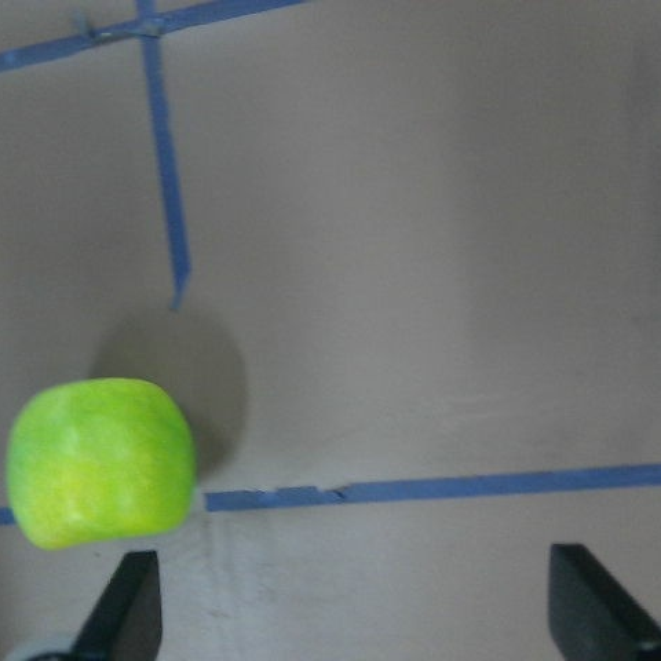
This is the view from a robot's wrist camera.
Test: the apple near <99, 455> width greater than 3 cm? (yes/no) Yes
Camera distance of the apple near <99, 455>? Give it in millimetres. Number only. 265
